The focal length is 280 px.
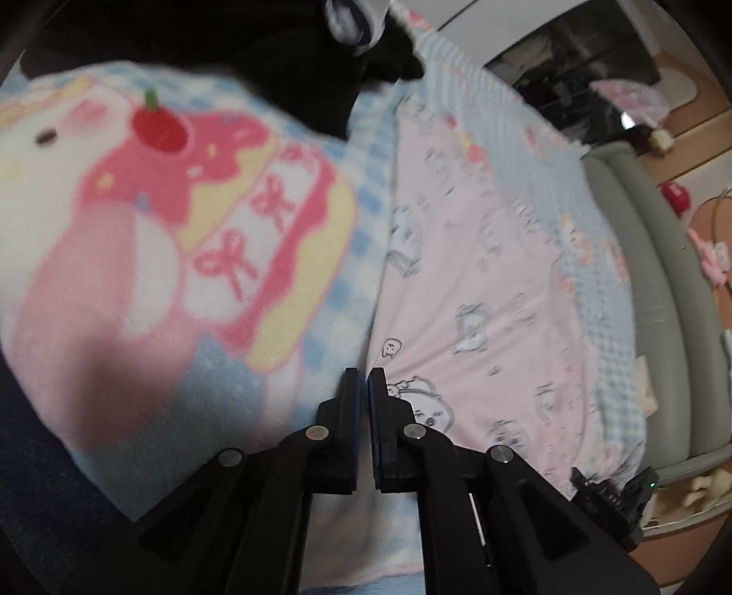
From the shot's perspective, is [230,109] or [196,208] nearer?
[196,208]

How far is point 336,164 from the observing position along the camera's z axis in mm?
139

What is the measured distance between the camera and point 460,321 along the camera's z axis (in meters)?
0.153

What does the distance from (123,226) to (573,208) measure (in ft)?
2.914

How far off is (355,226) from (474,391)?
4.30 inches

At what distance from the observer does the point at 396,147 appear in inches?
7.25

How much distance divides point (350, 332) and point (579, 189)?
3.348 ft

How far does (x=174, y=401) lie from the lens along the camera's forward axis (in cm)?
6.6

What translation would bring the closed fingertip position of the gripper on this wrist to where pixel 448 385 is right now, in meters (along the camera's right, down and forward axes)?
(0.046, 0.007, 0.004)

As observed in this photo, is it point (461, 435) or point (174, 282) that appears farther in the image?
point (461, 435)

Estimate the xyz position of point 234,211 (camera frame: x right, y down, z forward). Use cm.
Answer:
(-4.8, -3.5, 9.6)

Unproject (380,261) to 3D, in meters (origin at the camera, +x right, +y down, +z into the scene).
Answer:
(0.010, -0.021, 0.136)

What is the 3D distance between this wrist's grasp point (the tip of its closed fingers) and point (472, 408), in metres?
0.067

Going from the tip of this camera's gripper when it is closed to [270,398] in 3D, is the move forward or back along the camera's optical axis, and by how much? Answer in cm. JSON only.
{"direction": "back", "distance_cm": 4.5}

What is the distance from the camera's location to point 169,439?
6.1 centimetres

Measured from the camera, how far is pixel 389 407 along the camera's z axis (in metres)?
0.087

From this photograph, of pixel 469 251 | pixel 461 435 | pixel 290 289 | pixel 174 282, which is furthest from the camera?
pixel 469 251

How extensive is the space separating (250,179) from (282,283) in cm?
4.9

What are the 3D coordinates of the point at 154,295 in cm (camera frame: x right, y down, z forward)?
(-6.4, -0.3, 7.0)

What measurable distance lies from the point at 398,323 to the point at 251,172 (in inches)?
3.74

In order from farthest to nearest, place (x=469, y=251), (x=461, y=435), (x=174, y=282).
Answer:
(x=469, y=251), (x=461, y=435), (x=174, y=282)

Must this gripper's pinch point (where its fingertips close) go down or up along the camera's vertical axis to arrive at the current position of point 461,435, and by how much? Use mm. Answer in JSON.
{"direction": "down", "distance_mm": 35}

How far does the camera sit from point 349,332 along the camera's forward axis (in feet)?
0.375

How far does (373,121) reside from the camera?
0.182 metres

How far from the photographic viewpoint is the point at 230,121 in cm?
10.5

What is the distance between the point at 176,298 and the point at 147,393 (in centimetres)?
3.1
